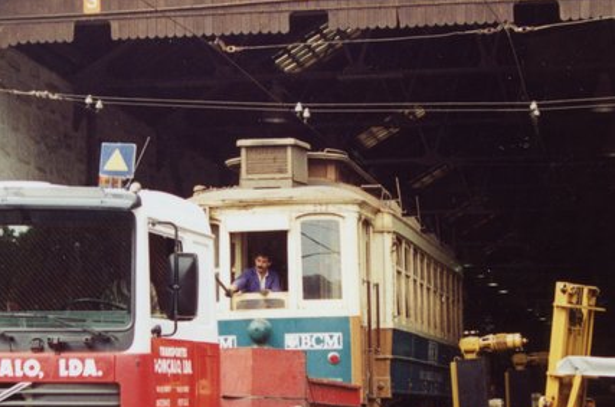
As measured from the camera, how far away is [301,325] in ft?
54.2

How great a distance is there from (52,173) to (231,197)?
6.21 meters

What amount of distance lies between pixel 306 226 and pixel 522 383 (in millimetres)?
3071

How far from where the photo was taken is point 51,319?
9421 millimetres

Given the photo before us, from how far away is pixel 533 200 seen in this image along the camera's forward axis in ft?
107

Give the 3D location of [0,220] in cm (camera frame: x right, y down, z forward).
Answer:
(-206, 12, 975)

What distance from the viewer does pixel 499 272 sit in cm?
4140

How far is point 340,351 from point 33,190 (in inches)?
284

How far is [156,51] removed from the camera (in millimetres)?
23766

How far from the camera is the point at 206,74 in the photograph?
24537 millimetres

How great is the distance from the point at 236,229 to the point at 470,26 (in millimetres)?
6355

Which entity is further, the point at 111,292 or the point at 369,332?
the point at 369,332

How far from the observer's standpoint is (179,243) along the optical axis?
10165mm

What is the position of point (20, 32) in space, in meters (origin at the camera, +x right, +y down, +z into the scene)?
(-3.84, -2.29, 19.58)

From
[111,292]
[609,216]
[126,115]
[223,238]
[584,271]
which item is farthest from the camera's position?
[584,271]

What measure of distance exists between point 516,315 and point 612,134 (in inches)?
1053

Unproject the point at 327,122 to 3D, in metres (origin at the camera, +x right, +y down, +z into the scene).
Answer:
(0.36, -1.42, 25.83)

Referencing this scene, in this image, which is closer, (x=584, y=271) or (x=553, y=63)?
(x=553, y=63)

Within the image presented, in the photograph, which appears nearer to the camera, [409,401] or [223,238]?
[223,238]

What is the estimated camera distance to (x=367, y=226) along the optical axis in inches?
684

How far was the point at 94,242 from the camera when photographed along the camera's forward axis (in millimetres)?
9623

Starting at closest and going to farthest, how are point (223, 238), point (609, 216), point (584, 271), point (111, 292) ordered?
1. point (111, 292)
2. point (223, 238)
3. point (609, 216)
4. point (584, 271)

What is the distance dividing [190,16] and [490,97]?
27.4ft
